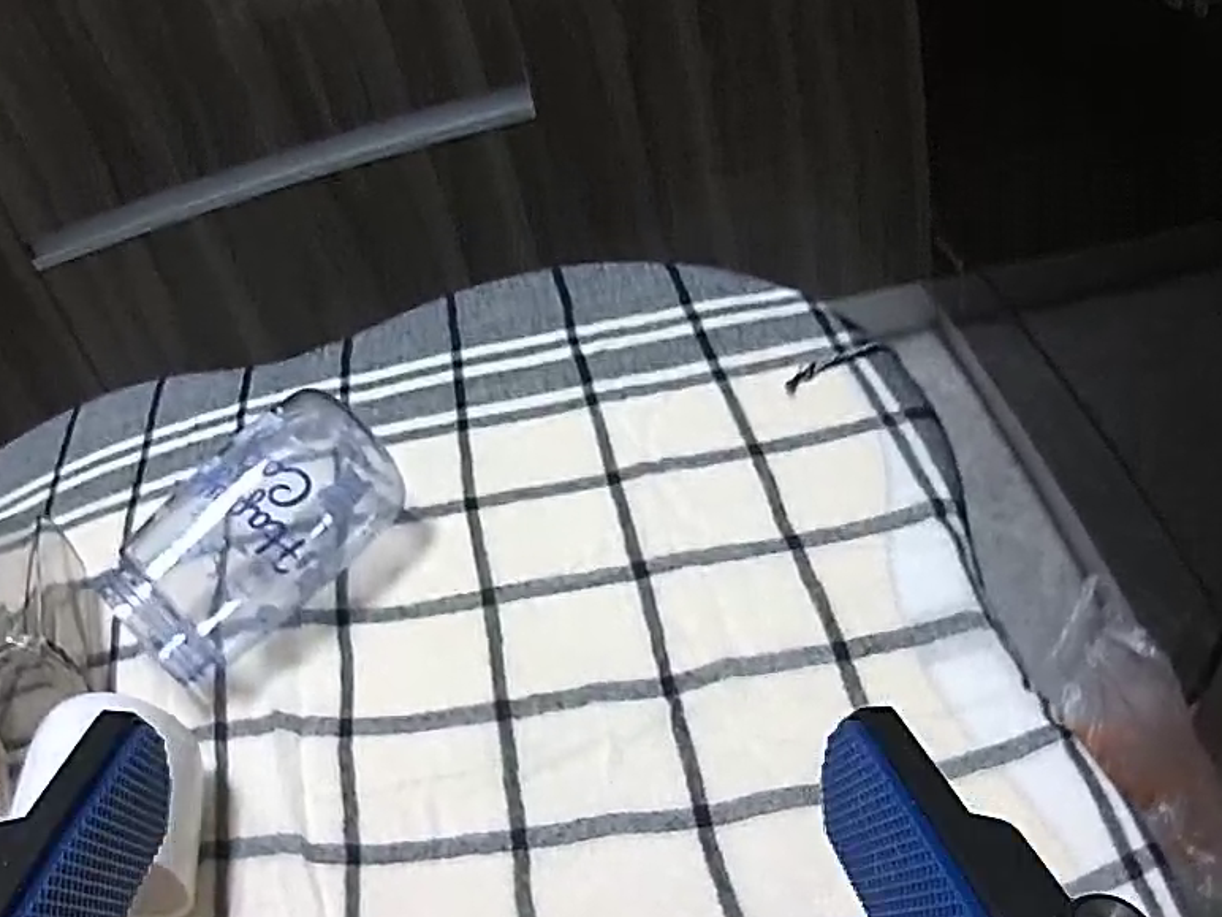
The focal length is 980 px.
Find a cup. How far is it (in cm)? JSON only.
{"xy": [263, 526], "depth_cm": 36.2}
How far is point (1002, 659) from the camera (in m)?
0.296
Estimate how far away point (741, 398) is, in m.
0.428
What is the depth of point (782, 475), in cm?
38.7
